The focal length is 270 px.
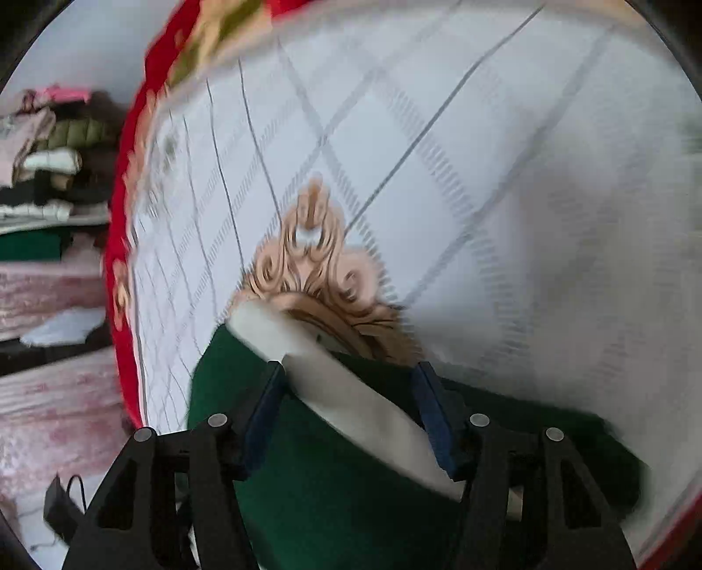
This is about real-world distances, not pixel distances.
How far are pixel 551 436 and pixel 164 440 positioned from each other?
10.8 cm

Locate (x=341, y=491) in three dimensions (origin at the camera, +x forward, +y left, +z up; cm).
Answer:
(8.0, 0.3, -7.0)

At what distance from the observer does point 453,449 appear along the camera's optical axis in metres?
0.057

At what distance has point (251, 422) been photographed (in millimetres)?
65

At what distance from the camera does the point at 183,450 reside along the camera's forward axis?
0.053 metres

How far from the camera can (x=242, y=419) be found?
0.066 metres

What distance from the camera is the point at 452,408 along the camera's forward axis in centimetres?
6.9

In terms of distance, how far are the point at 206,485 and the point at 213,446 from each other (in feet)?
0.043

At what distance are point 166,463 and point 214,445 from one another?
18 mm

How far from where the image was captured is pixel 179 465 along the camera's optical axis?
0.168 ft

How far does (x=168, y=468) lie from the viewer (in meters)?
0.050

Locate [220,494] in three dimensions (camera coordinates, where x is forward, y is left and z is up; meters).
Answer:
(0.040, 0.026, -0.040)

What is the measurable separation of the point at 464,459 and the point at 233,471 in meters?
0.058

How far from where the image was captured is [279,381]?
0.092m

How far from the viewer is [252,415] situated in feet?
0.224

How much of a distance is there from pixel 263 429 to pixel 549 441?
81mm

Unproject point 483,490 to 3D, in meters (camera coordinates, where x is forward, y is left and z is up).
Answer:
(0.041, -0.028, -0.041)
